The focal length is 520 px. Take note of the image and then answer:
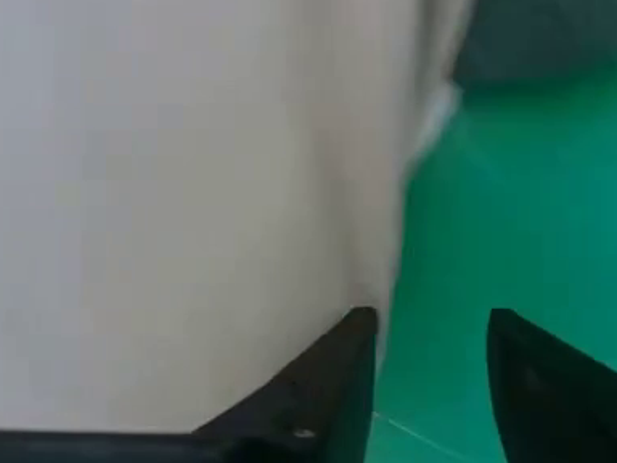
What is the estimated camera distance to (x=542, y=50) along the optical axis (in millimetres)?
125

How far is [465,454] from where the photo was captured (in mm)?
141

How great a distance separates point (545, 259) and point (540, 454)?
74mm

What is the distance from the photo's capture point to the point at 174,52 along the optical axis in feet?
0.492

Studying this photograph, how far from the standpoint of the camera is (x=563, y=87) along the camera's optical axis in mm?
133

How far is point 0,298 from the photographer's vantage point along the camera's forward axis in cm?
16.5

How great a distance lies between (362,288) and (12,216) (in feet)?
0.345

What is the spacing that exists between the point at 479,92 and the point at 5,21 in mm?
135

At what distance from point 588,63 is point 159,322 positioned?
138 mm

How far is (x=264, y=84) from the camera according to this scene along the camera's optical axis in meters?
0.146

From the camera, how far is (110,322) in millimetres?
159

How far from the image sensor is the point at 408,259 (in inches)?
5.62

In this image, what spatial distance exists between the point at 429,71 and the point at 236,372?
0.326 feet

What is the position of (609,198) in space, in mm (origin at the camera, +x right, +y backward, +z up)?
(81, -132, 9)

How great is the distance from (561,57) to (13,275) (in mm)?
165

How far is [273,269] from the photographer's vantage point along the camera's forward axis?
0.490 feet

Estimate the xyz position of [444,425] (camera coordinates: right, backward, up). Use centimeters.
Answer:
(3.8, -14.2, -5.5)

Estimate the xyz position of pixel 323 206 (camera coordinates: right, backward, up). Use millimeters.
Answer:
(5, -145, 7)
